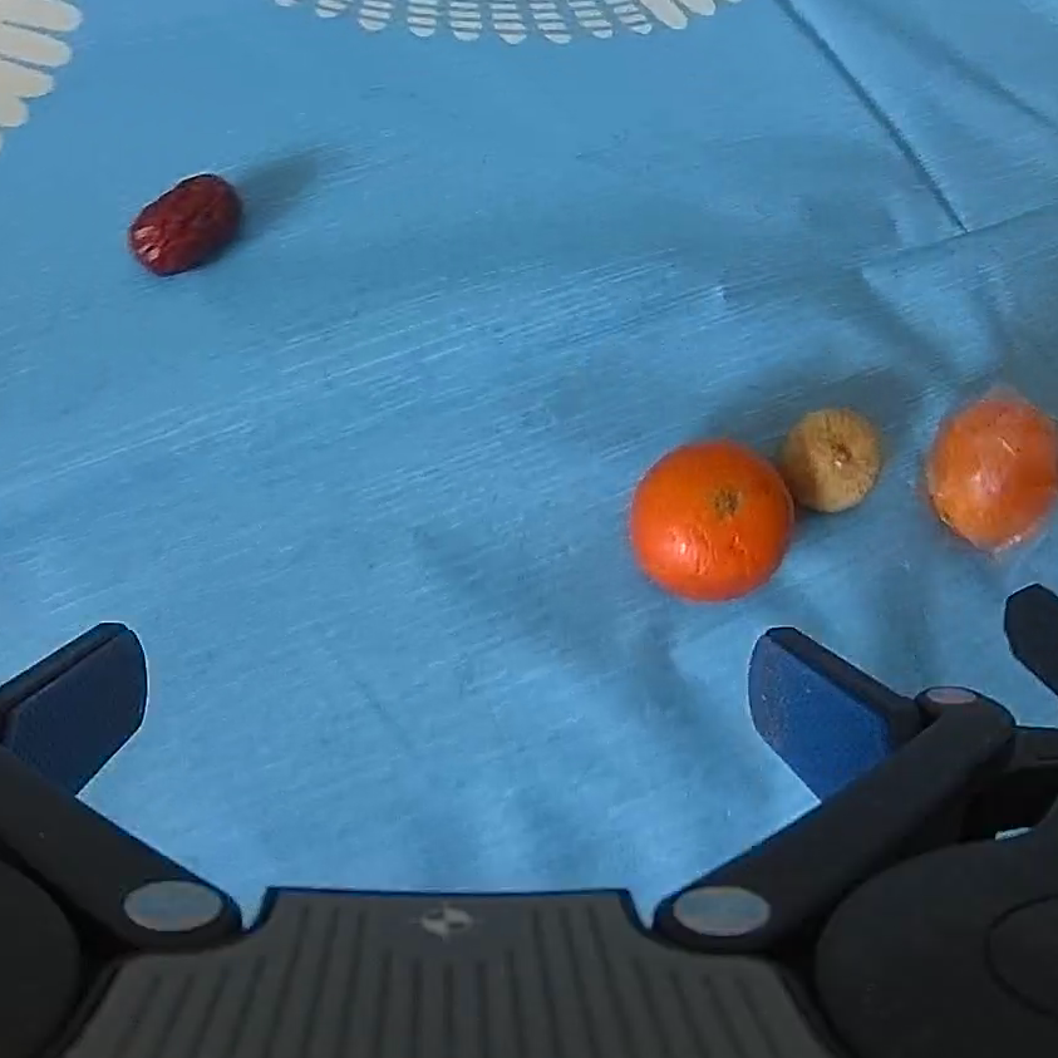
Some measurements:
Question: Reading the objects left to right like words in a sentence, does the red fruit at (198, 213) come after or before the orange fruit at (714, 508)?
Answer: before

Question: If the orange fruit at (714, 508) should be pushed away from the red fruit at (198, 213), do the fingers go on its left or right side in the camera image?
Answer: left

